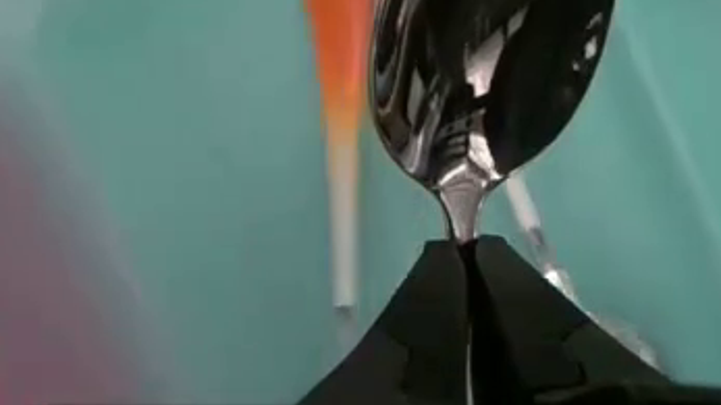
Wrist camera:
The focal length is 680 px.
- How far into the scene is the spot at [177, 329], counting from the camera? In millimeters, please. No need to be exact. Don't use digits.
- two hundred twelve millimetres
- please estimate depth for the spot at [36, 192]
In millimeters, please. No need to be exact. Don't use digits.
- two hundred fourteen millimetres
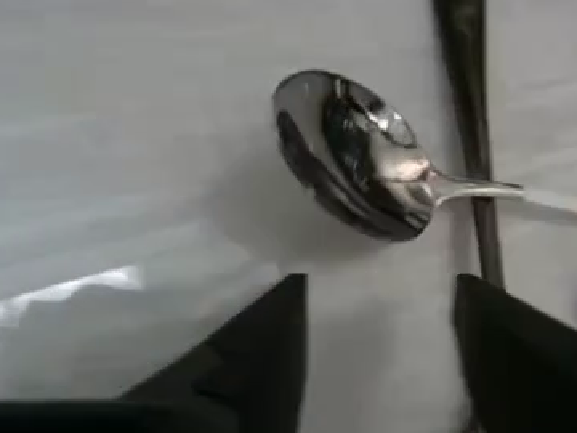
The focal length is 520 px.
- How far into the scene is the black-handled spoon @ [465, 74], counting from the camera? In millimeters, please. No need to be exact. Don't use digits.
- one hundred forty millimetres
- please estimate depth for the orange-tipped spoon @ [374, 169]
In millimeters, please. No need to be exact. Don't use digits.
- ninety-two millimetres
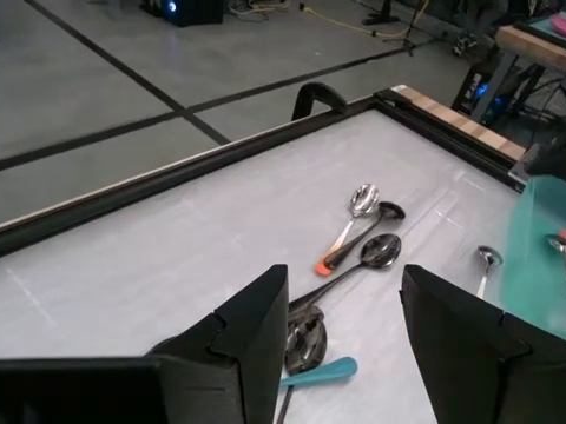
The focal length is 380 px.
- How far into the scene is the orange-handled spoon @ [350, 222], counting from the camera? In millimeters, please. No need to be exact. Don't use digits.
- four hundred eighty-five millimetres
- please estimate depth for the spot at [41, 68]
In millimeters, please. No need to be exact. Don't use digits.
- two thousand three hundred thirty-seven millimetres
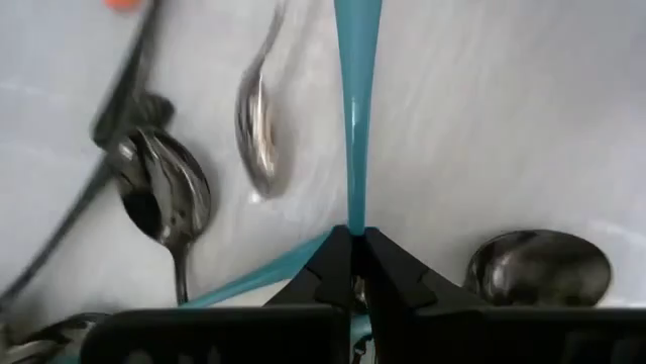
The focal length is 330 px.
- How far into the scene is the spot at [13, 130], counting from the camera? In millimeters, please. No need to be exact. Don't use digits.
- one hundred fifty-three millimetres
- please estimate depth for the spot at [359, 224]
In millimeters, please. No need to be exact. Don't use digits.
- one hundred nine millimetres
